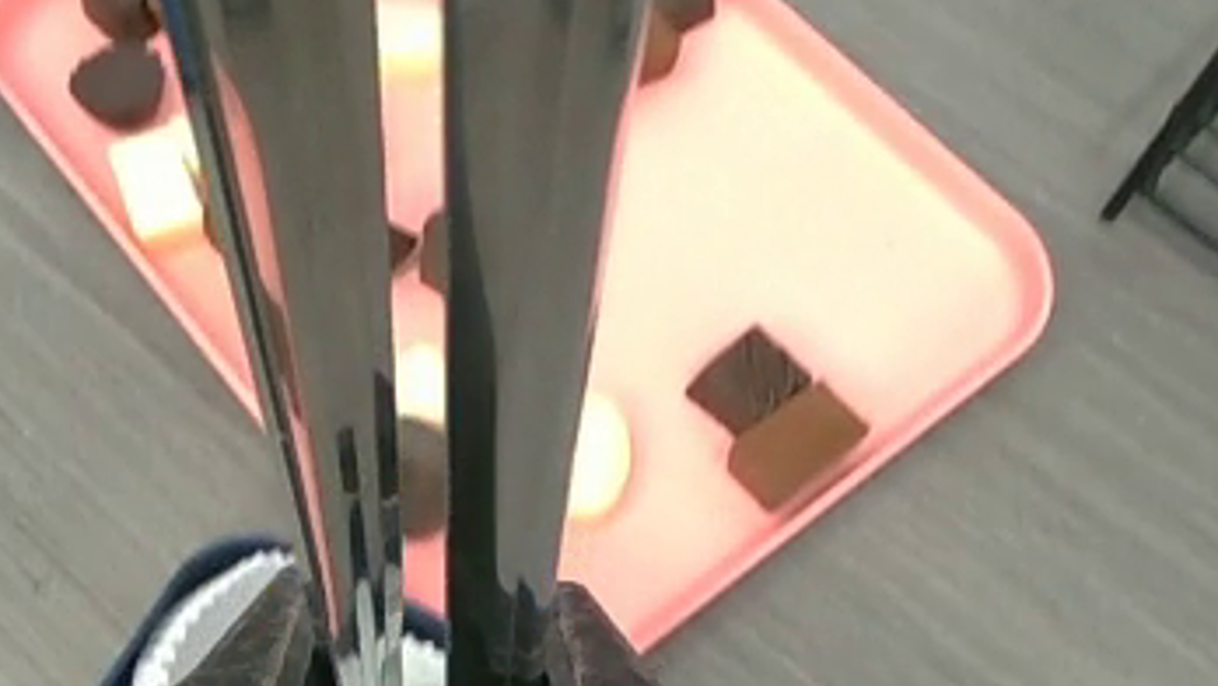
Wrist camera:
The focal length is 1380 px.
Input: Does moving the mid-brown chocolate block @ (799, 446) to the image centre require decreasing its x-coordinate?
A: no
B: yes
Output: B
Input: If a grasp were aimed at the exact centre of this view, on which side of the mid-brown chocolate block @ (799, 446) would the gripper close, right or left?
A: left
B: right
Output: A
